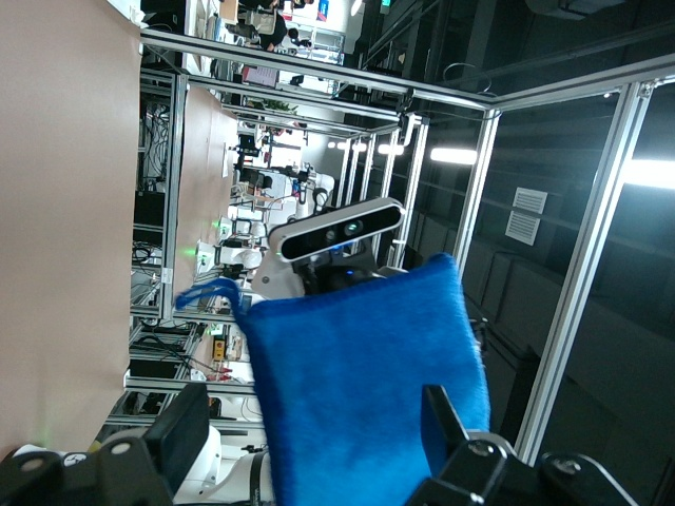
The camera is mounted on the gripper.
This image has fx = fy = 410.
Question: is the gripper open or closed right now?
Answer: The gripper is open, with its fingers spread apart.

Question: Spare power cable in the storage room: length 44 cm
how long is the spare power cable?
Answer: The spare power cable is 44 cm long.

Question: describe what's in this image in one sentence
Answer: A blue fuzzy cloth item with a loop is in front of the gripper's dark fingers, with a camera bar, white robot arms, metal framing and tan tabletops behind it in a lab-like space.

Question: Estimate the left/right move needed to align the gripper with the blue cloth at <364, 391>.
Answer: right by 22mm

